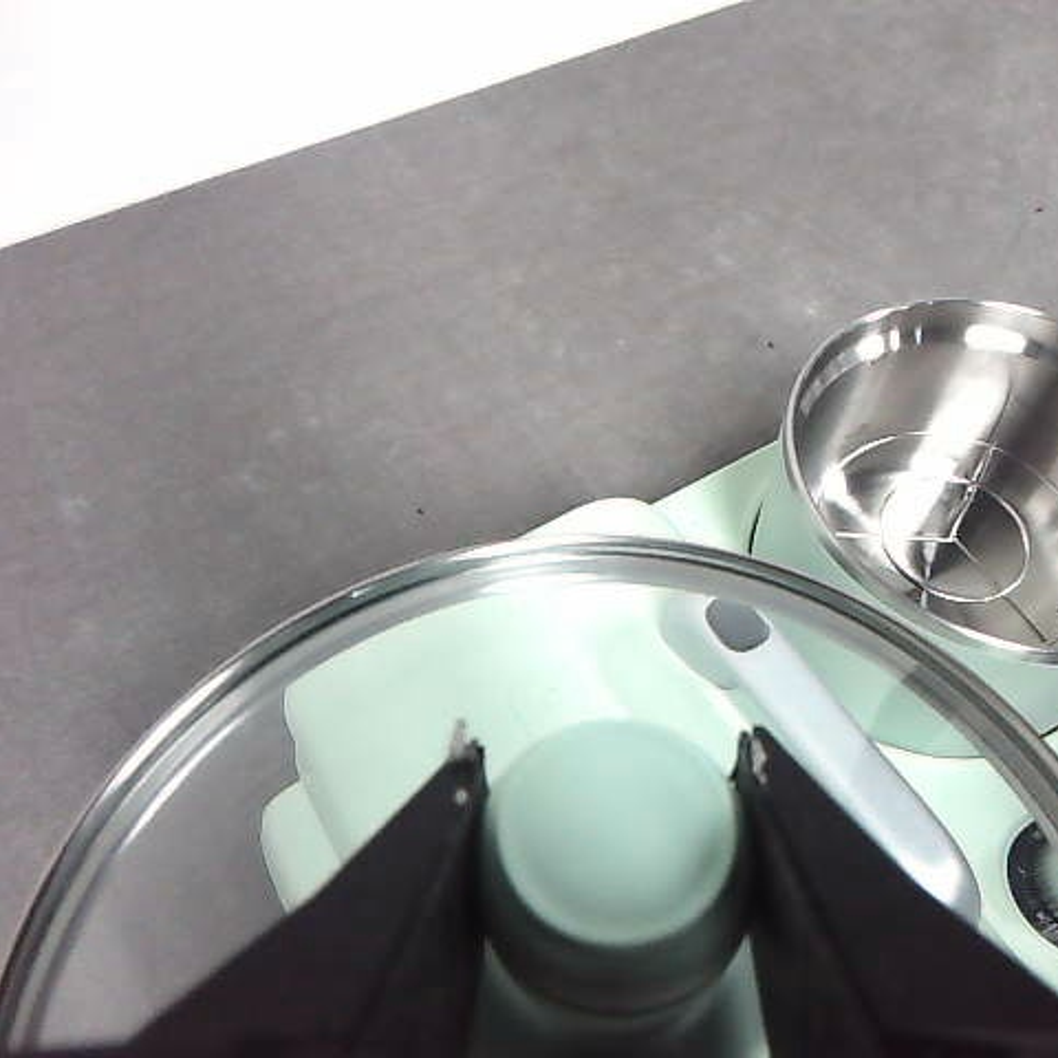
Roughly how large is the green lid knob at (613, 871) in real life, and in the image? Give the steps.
Real span ≈ 2.8 cm
Endpoints: (613, 721), (613, 1012)
Apparent span = 1012 − 721 = 291 px
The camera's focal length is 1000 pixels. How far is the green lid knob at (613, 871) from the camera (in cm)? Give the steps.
Distance = focal length × real span / apparent span = 1000 × 2.8 / 291 = 9.6 cm
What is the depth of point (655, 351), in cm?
56.5
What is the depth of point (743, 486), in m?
0.463
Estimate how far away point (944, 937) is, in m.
0.077
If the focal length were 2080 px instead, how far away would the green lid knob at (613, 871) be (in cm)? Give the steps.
Distance = focal length × real span / apparent span = 2080 × 2.8 / 291 = 20.0 cm
